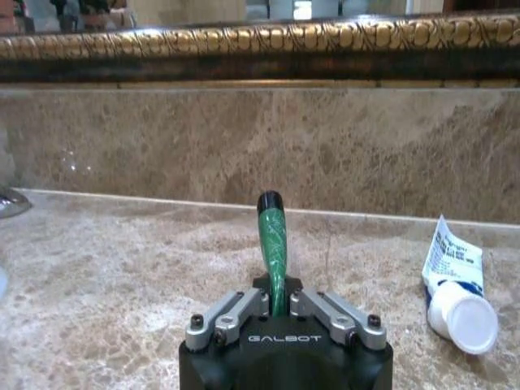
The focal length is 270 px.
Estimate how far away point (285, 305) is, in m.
0.179
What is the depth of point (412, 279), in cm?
24.7
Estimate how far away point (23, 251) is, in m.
0.297
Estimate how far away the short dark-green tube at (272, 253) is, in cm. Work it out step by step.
Physical size ≈ 1.9 cm
Opposite edges: (263, 254), (287, 252)
Apparent size = √((287 - 263)² + (254 - 252)²) = 24 px
Distance from the camera = focal length × physical size / apparent size = 270 × 1.9 / 24 = 21.4 cm
